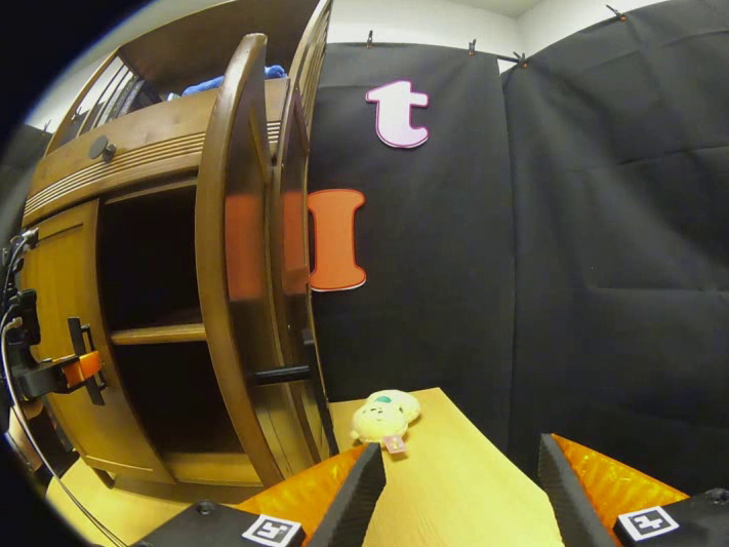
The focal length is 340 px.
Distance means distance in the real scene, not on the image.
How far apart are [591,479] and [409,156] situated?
1078 millimetres

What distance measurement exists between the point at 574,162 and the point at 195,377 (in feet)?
4.265

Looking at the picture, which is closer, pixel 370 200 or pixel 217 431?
pixel 217 431

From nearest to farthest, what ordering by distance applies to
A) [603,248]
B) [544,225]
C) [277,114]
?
1. [277,114]
2. [603,248]
3. [544,225]

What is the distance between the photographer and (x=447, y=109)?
3.330ft

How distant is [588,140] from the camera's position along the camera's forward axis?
0.726 metres

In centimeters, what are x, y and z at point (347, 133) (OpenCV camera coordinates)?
(-8.3, -51.2, 98.7)

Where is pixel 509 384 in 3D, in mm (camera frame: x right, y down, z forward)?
(510, 457, 1035)

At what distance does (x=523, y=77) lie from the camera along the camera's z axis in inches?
38.21

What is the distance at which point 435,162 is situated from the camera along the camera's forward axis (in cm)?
102.0

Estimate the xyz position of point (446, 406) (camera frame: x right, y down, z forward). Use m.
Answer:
(0.228, 0.449, 0.874)

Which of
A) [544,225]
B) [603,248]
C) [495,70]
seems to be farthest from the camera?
[495,70]

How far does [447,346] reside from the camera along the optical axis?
1.051 m

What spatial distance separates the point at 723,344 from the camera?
1.110 ft

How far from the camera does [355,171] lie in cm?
100.1

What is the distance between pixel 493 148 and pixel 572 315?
0.713 m

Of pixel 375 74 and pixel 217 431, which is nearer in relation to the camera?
pixel 217 431

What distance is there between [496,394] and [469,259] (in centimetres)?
57.2

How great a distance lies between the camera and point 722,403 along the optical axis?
0.306m

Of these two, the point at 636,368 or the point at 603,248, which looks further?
the point at 603,248

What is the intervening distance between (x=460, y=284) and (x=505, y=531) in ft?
2.752

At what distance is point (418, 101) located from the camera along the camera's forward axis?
39.38 inches

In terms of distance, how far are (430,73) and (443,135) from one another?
0.322 meters
